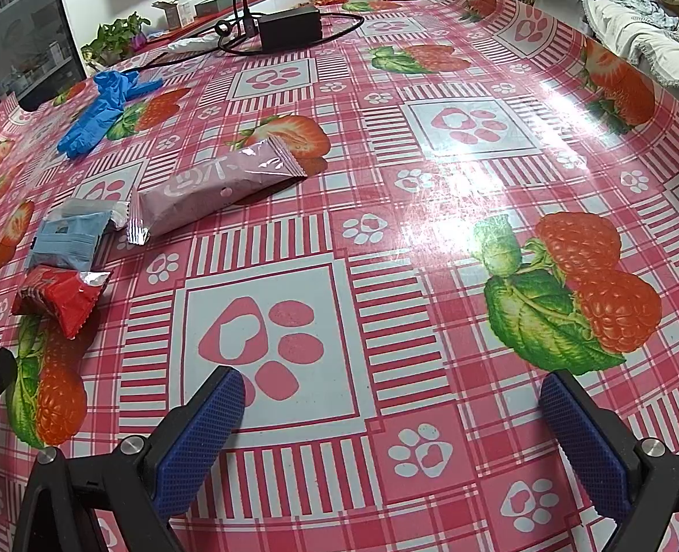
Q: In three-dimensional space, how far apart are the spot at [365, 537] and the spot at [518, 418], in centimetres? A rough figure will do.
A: Estimated: 6 cm.
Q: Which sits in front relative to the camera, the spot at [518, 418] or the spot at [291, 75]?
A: The spot at [518, 418] is closer.
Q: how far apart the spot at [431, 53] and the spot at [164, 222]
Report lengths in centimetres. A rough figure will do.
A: approx 26 cm
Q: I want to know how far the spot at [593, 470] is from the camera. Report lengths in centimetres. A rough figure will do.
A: 6 cm from the camera.
